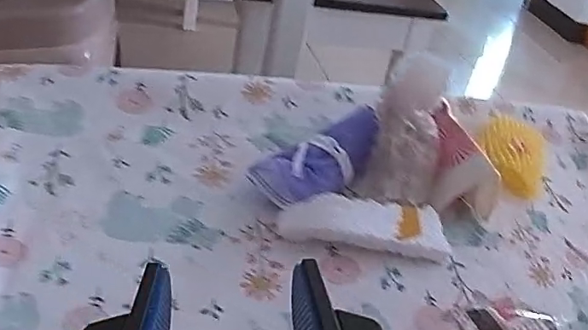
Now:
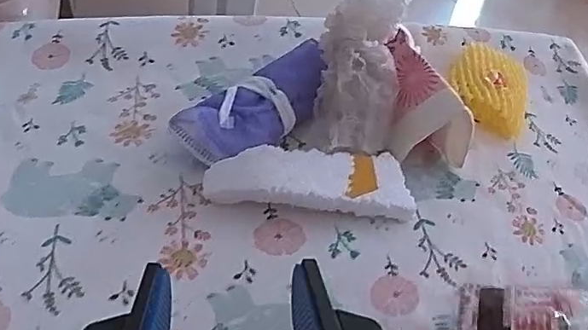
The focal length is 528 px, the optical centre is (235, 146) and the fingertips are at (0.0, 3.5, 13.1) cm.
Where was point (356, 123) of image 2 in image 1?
[404, 179]
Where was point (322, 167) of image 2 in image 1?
[376, 214]
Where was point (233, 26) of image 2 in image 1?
[295, 88]
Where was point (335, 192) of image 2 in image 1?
[387, 235]
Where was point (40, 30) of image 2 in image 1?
[123, 77]
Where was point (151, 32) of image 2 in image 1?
[223, 89]
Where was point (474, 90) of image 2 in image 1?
[500, 156]
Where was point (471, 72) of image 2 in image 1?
[497, 140]
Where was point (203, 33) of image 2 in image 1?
[270, 93]
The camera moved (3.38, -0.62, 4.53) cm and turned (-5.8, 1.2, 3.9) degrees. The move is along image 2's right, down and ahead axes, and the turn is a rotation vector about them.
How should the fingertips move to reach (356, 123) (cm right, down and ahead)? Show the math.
Match in image 1: (404, 179)
Lens distortion: too large to triangulate
Estimated depth: about 25.7 cm
Right of the camera = (x - centre x) * depth / focal length = (356 - 235) * 25.7 / 528 = 5.9 cm
Down from the camera = (y - centre y) * depth / focal length = (123 - 146) * 25.7 / 528 = -1.1 cm
From the fingertips = (right, down, depth) - fingertips = (5.9, -1.1, 25.7) - (0.0, 3.5, 13.1) = (5.9, -4.6, 12.6) cm
Between the fingers? no
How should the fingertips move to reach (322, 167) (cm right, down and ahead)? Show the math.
Match in image 1: (376, 214)
Lens distortion: too large to triangulate
Estimated depth: about 24.3 cm
Right of the camera = (x - centre x) * depth / focal length = (322 - 235) * 24.3 / 528 = 4.0 cm
Down from the camera = (y - centre y) * depth / focal length = (167 - 146) * 24.3 / 528 = 1.0 cm
From the fingertips = (right, down, depth) - fingertips = (4.0, 1.0, 24.3) - (0.0, 3.5, 13.1) = (4.0, -2.5, 11.2) cm
Between the fingers? no
